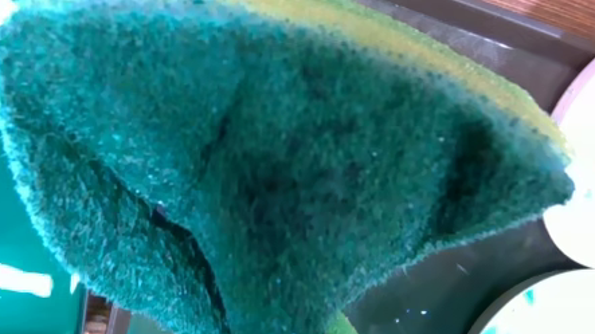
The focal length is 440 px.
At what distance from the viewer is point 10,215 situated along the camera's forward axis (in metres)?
0.225

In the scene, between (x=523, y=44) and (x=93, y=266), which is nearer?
(x=93, y=266)

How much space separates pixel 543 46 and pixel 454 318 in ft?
0.642

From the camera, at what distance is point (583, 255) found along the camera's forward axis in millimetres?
326

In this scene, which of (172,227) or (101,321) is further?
(101,321)

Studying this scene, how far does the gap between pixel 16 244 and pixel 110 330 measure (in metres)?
0.075

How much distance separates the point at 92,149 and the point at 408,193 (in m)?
0.045

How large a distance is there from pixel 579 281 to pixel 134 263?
0.362 metres

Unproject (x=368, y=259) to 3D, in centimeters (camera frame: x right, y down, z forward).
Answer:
(1.0, 1.3, 6.4)

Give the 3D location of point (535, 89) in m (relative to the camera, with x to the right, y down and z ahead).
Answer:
(0.152, -0.050, 0.290)

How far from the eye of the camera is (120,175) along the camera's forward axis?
6.2cm

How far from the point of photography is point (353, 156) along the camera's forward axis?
6.0 cm

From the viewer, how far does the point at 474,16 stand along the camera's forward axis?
0.259 m

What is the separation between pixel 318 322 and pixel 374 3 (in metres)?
0.216

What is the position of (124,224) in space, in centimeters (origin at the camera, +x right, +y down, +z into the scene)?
(-2.6, 0.9, 6.5)

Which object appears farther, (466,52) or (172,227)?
(466,52)

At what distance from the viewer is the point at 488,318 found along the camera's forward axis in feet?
1.079

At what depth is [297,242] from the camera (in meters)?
0.063

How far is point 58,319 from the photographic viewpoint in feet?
0.814

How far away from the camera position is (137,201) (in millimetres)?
65
